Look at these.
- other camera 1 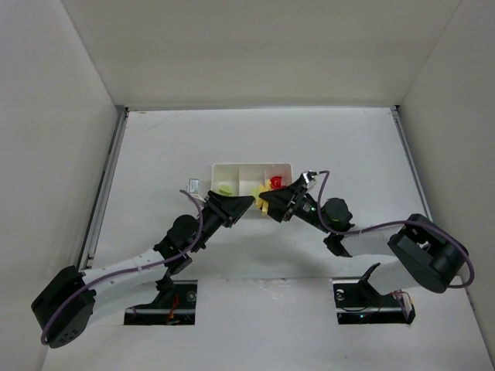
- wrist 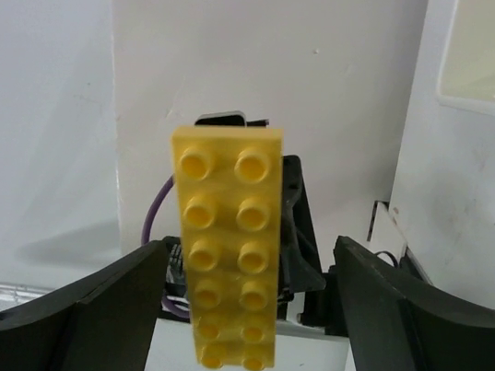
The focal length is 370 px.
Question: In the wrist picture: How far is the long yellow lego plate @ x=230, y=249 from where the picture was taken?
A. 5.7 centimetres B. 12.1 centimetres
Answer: B

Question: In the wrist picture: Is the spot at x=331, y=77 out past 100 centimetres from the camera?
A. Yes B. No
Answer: B

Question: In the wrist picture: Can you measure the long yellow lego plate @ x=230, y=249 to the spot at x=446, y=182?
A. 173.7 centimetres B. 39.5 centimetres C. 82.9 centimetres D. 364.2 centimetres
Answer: B

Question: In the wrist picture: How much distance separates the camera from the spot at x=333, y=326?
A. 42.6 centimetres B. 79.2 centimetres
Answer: A

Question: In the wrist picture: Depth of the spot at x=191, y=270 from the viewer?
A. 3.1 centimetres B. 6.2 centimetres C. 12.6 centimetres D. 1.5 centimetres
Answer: C

